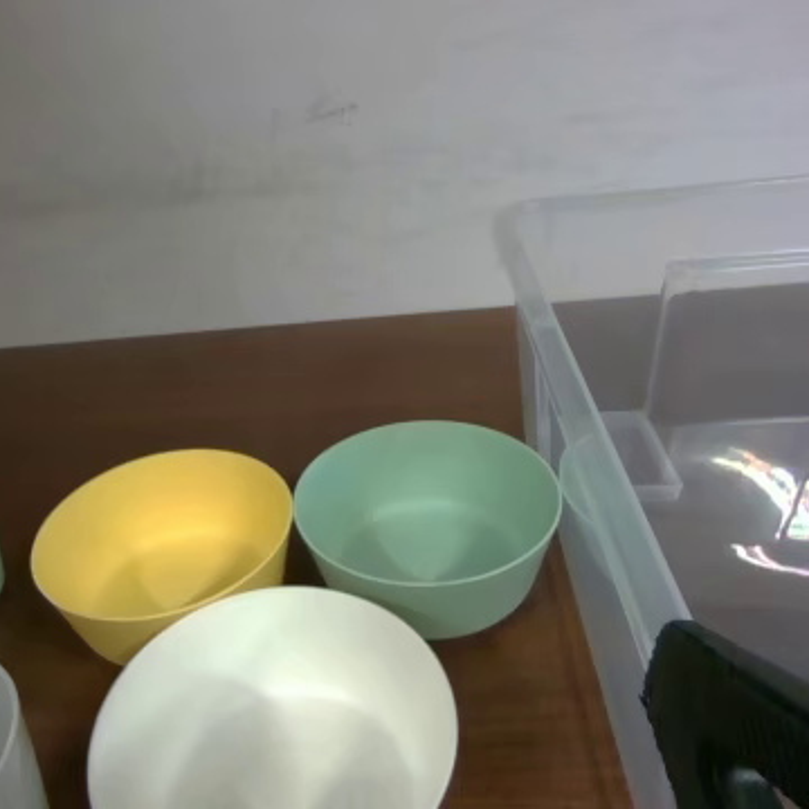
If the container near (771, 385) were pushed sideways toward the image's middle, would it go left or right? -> left
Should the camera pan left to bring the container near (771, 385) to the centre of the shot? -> no
